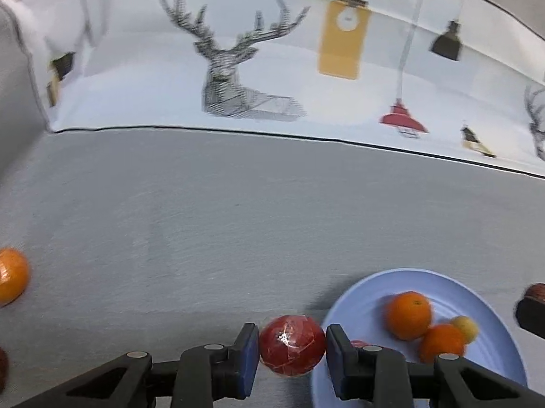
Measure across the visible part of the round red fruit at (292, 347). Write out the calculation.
Actual span ≈ 2.6 cm
Opposite edges: (292, 315), (292, 376)
Apparent span = 376 - 315 = 61 px
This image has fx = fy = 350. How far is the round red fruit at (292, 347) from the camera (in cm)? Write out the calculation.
Distance = focal length · actual span / apparent span = 350 · 2.6 / 61 = 14.9 cm
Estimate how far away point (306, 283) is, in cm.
27.4
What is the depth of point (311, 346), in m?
0.143
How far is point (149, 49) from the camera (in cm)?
34.8
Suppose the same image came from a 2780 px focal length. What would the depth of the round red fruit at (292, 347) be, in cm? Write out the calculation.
Distance = focal length · actual span / apparent span = 2780 · 2.6 / 61 = 118.5 cm
